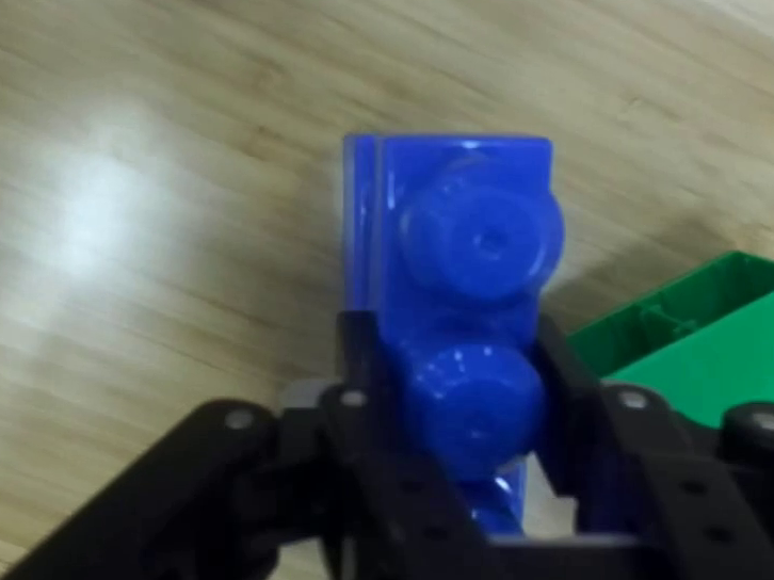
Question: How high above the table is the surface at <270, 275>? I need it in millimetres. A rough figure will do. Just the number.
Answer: 0

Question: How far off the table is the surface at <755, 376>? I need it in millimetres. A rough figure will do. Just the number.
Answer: 33

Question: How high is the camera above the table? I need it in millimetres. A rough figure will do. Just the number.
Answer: 201

